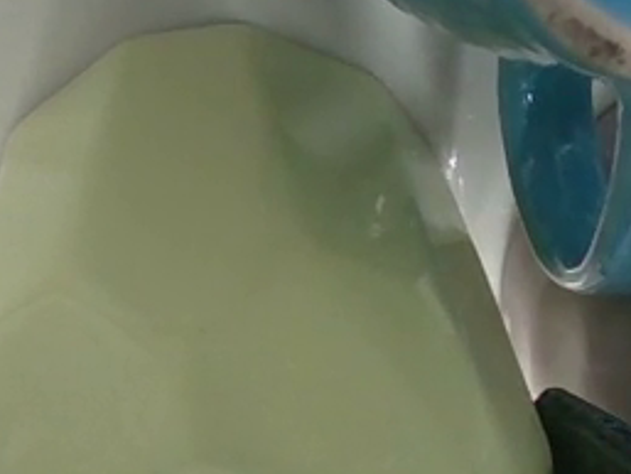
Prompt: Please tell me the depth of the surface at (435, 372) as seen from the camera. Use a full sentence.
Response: The surface at (435, 372) is at a depth of 11.2 centimetres.

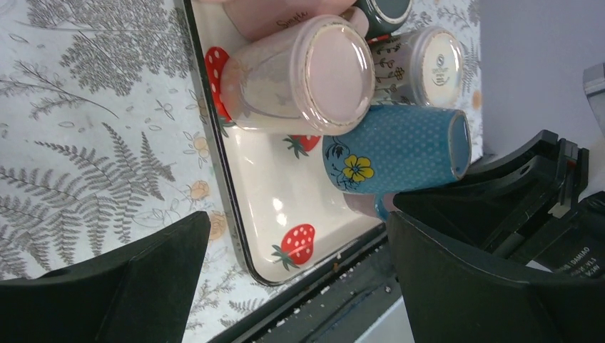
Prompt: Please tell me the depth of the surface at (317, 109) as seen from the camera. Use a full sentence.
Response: The surface at (317, 109) is at a depth of 21.2 centimetres.

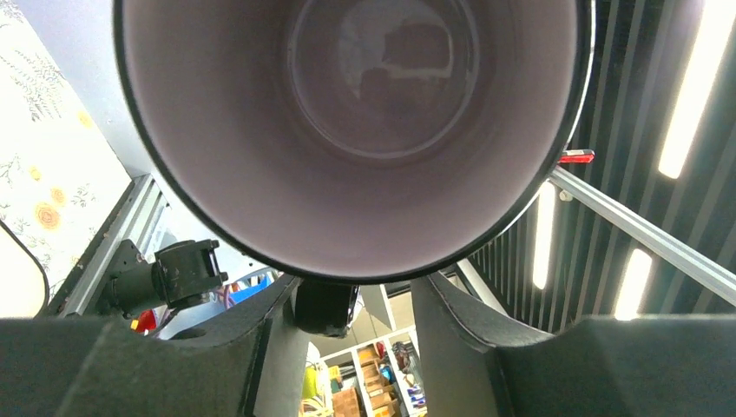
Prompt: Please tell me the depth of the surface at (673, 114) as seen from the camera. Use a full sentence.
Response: The surface at (673, 114) is at a depth of 228.9 centimetres.

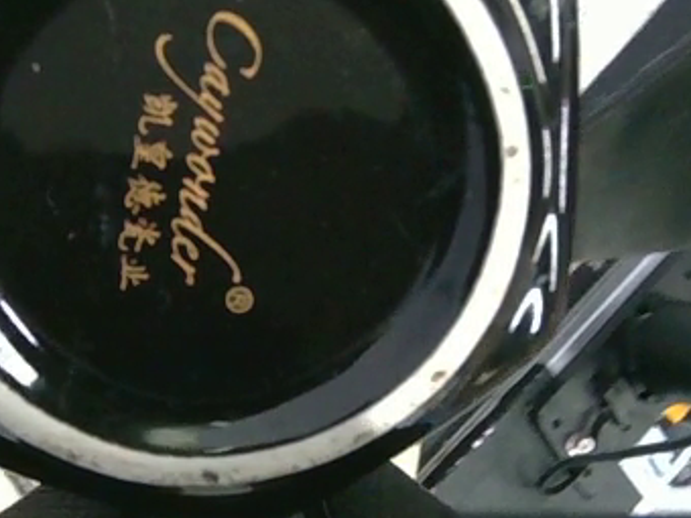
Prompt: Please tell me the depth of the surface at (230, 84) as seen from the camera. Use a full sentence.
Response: The surface at (230, 84) is at a depth of 6.7 centimetres.

